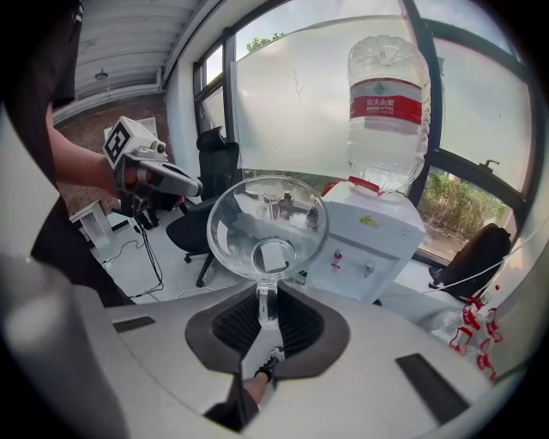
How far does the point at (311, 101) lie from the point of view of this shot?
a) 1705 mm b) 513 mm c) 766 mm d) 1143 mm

c

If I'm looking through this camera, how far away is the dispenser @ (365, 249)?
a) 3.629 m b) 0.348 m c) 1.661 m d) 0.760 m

b

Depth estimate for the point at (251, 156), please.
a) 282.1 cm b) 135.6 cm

b

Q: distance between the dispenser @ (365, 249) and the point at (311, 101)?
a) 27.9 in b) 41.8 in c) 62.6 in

b

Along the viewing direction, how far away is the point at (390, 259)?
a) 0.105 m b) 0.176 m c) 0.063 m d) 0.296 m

d

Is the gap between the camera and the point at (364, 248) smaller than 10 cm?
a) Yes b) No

b

